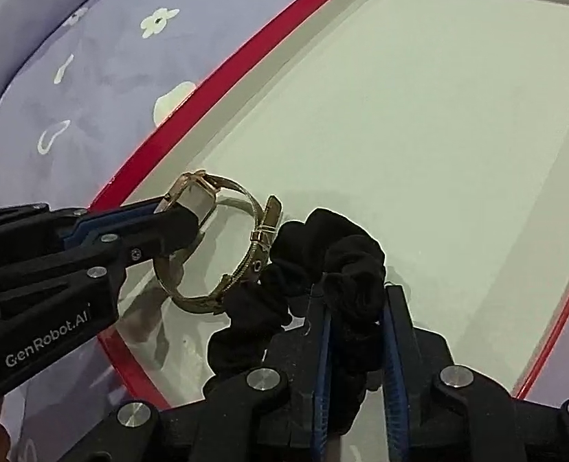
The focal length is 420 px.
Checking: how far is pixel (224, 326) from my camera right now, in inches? 6.7 inches.
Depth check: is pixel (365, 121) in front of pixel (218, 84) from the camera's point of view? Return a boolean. True
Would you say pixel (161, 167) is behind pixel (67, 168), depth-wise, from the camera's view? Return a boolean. False
